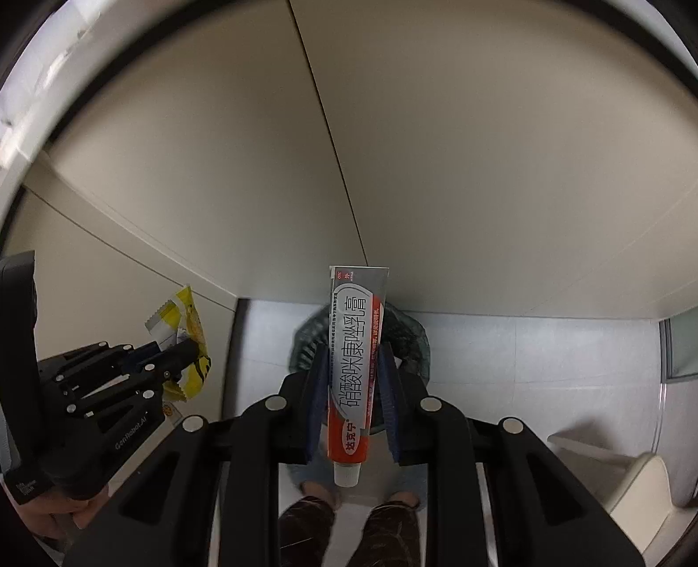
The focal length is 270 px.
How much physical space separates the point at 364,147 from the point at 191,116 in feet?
0.479

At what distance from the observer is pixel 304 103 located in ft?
0.519

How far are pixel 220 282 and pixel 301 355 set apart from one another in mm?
292

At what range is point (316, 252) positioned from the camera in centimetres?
40.8

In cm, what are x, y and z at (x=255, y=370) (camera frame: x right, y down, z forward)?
(-30.5, 28.0, 81.6)

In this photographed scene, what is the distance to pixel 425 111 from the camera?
0.494 feet

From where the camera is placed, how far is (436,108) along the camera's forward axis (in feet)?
0.482

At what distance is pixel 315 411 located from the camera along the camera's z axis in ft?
0.269

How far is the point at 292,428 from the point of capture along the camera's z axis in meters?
0.071

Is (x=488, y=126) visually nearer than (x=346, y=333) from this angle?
No

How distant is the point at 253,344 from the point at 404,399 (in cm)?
84.9

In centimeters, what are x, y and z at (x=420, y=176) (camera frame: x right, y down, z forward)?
(6.1, -9.3, 21.8)

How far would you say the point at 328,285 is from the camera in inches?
21.95

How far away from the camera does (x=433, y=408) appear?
73 mm

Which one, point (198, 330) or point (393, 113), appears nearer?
point (393, 113)

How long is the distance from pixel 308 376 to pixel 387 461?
0.754 meters

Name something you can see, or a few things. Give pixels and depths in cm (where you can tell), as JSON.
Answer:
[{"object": "tube", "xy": [355, 358], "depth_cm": 11.8}, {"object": "wrapper", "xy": [192, 323], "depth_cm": 18.2}, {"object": "floor", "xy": [526, 373], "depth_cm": 65.6}, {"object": "cream chair", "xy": [636, 488]}]
